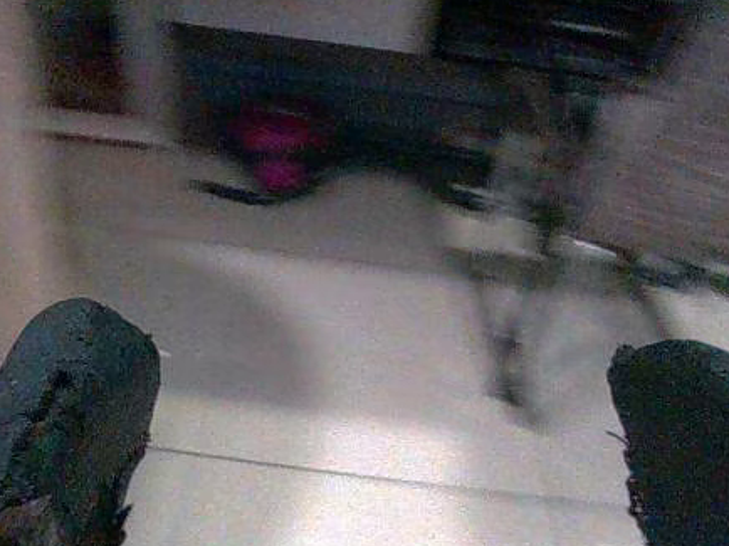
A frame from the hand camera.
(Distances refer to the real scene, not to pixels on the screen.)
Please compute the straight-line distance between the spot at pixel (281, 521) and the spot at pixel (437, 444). approximately 11.1 in
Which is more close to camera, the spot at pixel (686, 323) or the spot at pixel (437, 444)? the spot at pixel (437, 444)
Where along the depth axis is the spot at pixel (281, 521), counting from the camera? approximately 37.5 in
